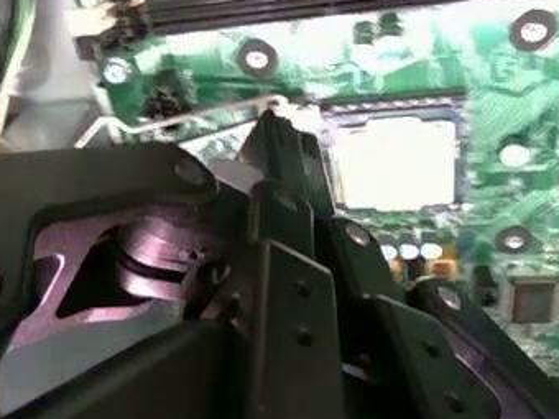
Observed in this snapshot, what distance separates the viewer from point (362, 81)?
193 mm

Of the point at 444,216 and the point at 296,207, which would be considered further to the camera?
the point at 444,216

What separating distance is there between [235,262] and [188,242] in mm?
12

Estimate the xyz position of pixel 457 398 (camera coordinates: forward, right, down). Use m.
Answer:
(0.088, 0.023, 0.025)

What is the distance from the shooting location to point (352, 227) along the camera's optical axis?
0.434ft

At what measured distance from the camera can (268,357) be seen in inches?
3.02

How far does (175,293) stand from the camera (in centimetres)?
11.3

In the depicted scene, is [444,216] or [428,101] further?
[444,216]

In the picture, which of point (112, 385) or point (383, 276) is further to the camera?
point (383, 276)

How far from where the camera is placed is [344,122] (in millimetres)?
198

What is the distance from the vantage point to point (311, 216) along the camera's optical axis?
12.4cm

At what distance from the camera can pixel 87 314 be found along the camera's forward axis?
0.105 metres

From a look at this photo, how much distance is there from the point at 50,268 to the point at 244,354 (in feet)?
0.119

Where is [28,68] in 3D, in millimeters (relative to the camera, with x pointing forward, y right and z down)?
(208, -83, -47)

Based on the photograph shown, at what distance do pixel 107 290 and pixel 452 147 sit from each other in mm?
125

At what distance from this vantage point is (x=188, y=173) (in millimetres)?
114

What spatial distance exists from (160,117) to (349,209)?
0.069 m

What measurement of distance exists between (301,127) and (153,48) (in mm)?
51

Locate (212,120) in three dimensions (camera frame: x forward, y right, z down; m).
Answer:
(0.201, -0.021, -0.028)

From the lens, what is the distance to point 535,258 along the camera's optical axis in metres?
0.229

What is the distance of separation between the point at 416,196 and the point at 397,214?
13 millimetres

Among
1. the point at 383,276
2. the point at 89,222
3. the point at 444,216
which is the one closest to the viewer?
the point at 89,222

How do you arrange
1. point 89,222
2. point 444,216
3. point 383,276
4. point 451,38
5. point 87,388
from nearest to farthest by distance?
point 87,388 → point 89,222 → point 383,276 → point 451,38 → point 444,216
